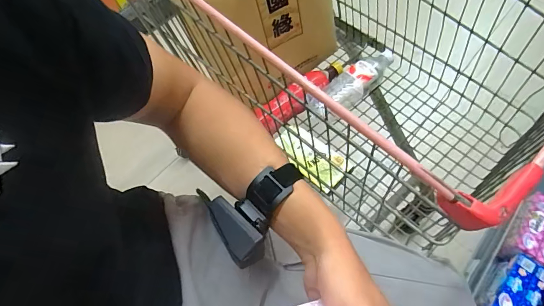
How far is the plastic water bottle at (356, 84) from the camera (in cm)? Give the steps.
Opposite edges: (314, 114), (392, 52)
Real size ≈ 21.1 cm
Size in the image = √((392 - 314)² + (114 - 52)²) = 100 px
Focal length ≈ 340 px
Depth = focal length × real size / size in the image = 340 × 21.1 / 100 = 71.7 cm
